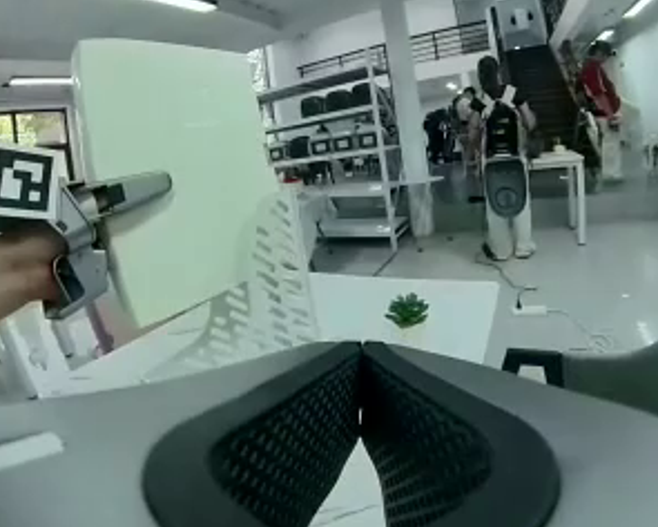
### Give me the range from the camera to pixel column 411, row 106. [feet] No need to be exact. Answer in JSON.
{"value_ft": 10}

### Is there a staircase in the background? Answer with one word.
Yes

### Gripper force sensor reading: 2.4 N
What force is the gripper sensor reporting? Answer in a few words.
2.4 N

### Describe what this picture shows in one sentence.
A gripper's dark textured fingers point into a bright indoor room, where a hand-held device with a square marker is beside a large pale panel, with a small green plant, metal shelves and people further back.

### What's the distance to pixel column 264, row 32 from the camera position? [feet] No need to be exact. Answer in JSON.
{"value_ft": 12}

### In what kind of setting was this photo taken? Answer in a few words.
A large indoor workspace

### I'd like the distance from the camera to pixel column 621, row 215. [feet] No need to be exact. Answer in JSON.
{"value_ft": 9}

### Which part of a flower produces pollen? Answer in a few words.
The anther

